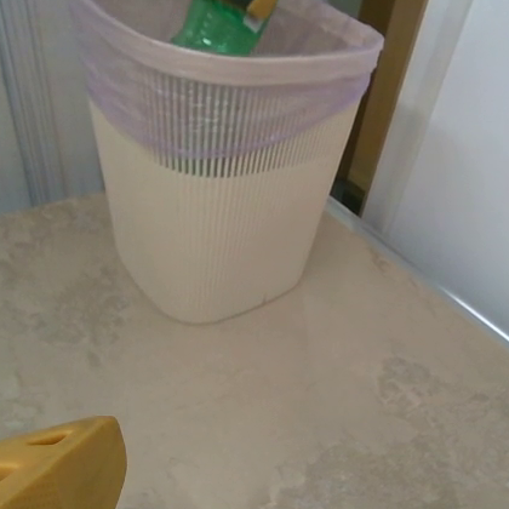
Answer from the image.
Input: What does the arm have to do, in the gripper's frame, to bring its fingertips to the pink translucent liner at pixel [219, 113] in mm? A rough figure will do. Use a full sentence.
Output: The hand-frame displacement from the fingertips to the pink translucent liner at pixel [219, 113] is 83 mm to the left, 15 mm up and 300 mm forward.
